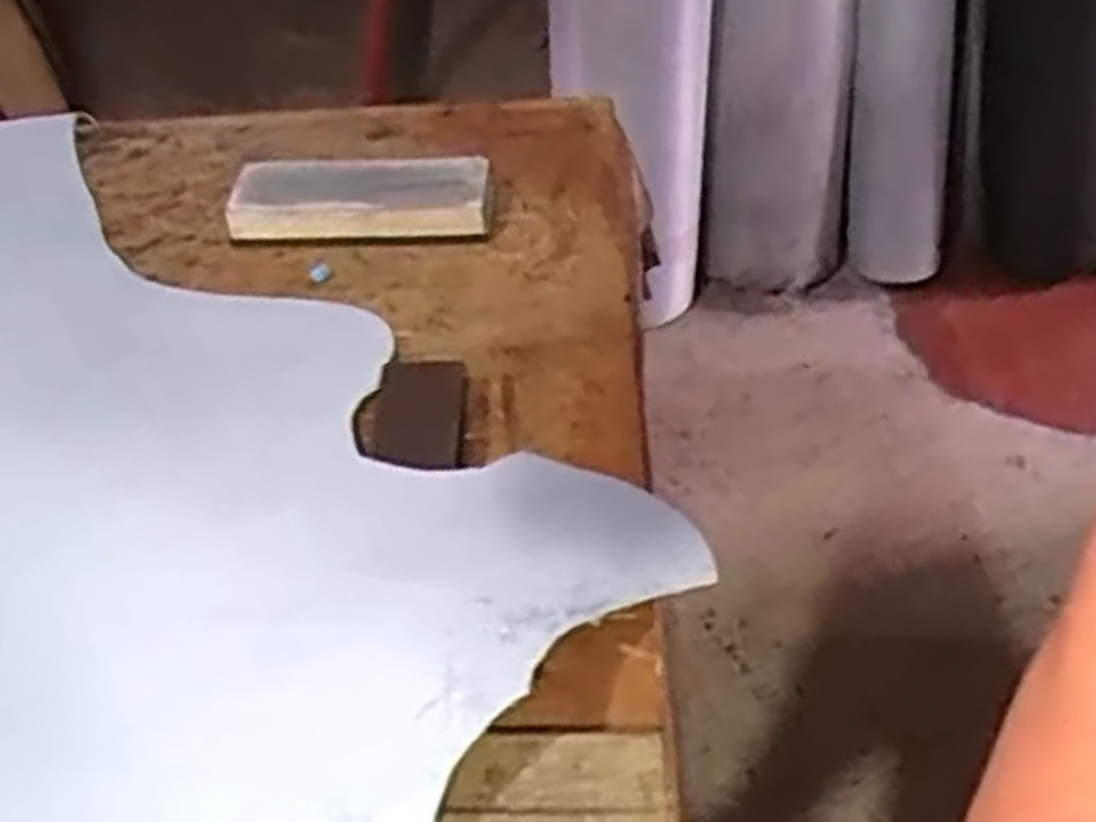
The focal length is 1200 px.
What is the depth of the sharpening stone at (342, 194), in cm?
84.4
